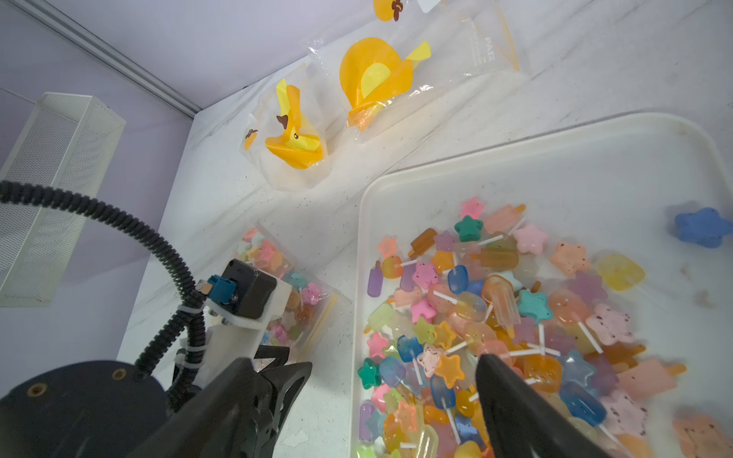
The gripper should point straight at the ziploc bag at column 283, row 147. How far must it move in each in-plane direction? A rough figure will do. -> 106 millimetres left, then 19 millimetres up
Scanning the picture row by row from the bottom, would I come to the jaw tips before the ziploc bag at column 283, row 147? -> yes
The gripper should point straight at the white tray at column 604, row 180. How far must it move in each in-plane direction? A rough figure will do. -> 187 millimetres right, then 27 millimetres up
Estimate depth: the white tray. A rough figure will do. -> approx. 199 millimetres
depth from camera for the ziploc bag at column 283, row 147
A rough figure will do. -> approx. 343 millimetres
